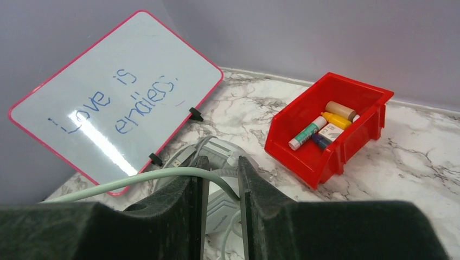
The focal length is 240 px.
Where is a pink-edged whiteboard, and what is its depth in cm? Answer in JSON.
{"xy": [108, 97], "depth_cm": 55.8}
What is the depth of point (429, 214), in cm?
29.3
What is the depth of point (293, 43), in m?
0.513
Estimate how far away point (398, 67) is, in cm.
39.1
